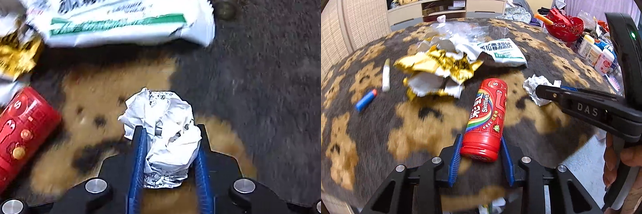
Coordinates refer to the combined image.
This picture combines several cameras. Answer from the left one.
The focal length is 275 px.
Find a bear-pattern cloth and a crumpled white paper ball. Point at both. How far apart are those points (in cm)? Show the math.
Bear-pattern cloth: pixel (301, 42), depth: about 15.1 cm
Crumpled white paper ball: pixel (165, 136), depth: about 11.1 cm
Offset in the image plane: about 9.2 cm
Depth offset = 15.1 - 11.1 = 4.0 cm
Straight-line distance = sqrt(offset in the image plane^2 + depth offset^2) = sqrt(9.2^2 + 4.0^2) = 10.0 cm
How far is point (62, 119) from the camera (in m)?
0.154
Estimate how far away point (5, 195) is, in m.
0.129
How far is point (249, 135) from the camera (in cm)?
12.5
